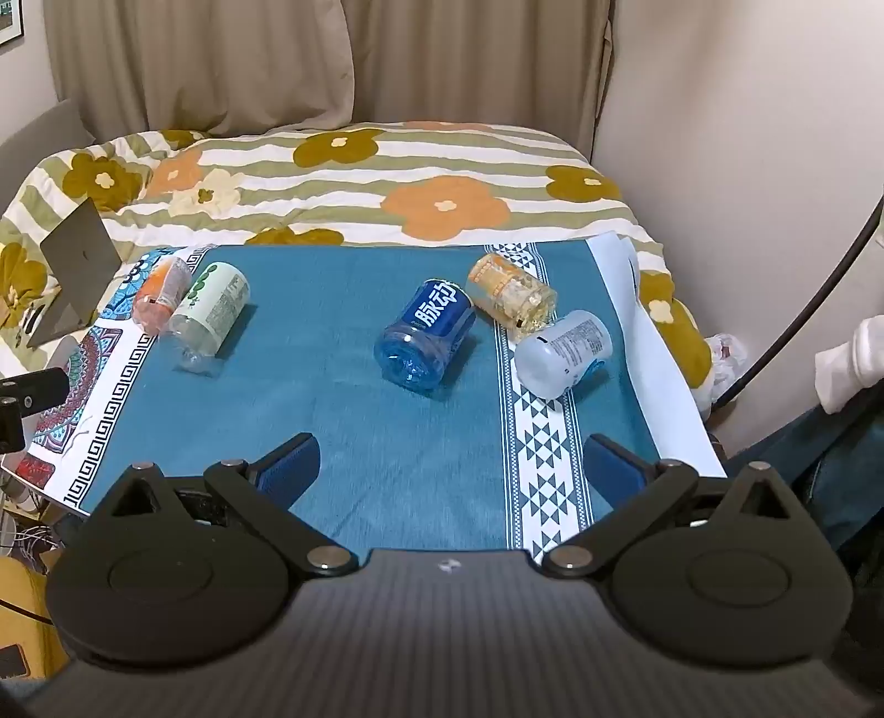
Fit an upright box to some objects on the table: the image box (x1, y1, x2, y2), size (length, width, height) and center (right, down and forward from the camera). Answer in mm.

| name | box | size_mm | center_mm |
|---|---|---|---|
| translucent white plastic bottle | [514, 310, 613, 400] | [79, 55, 60] | [111, 4, 364] |
| blue plastic bottle | [374, 279, 476, 392] | [86, 62, 62] | [-11, -15, 373] |

